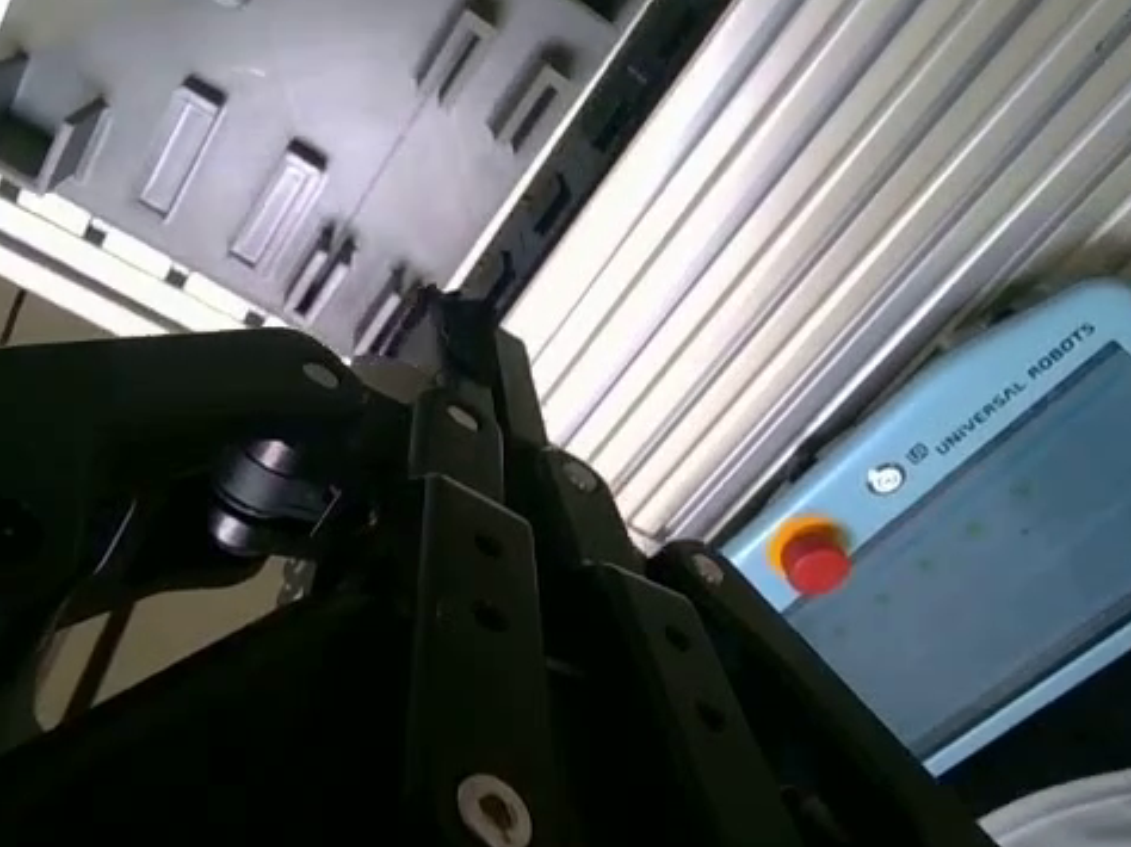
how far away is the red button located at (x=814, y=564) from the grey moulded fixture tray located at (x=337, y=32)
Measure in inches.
Roughly 12.2 inches in a straight line.
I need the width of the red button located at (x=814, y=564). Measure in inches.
I'd say 1.1 inches.
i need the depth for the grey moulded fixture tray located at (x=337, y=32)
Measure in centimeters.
About 36.7 centimeters from the camera.
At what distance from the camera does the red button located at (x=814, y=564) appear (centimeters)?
Looks like 42.9 centimeters.
